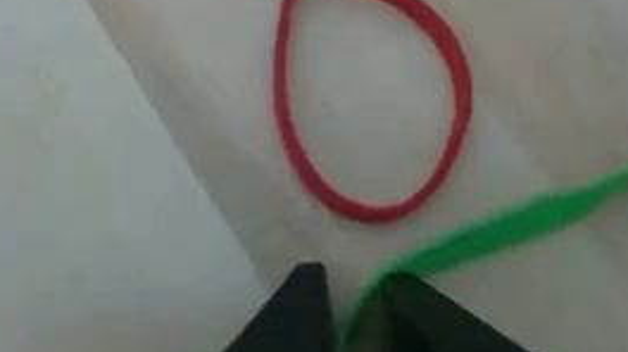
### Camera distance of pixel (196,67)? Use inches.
~3.7 inches

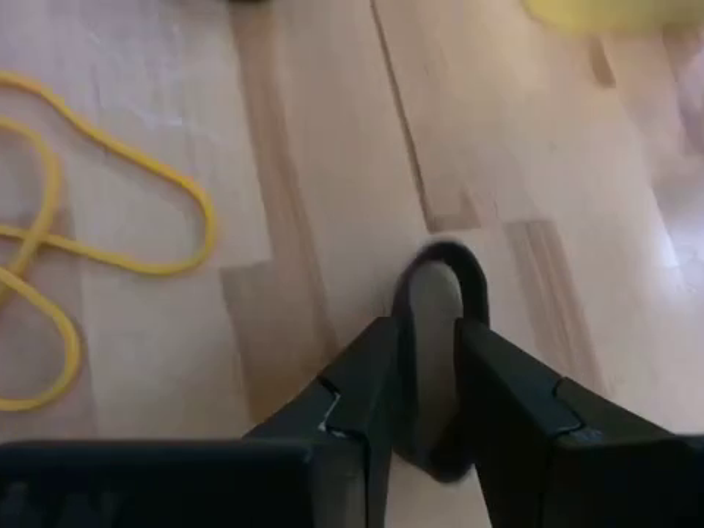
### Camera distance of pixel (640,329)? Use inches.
~5.6 inches

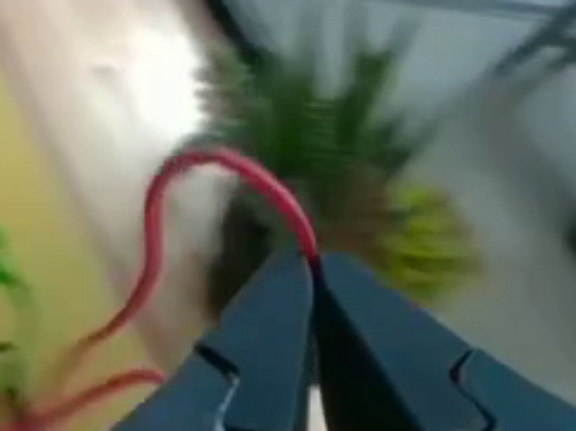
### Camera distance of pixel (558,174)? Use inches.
~109.5 inches

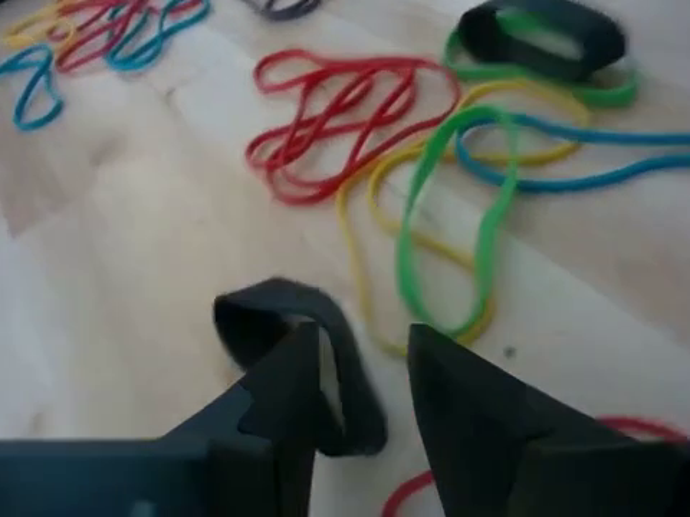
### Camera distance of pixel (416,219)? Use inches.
~5.7 inches

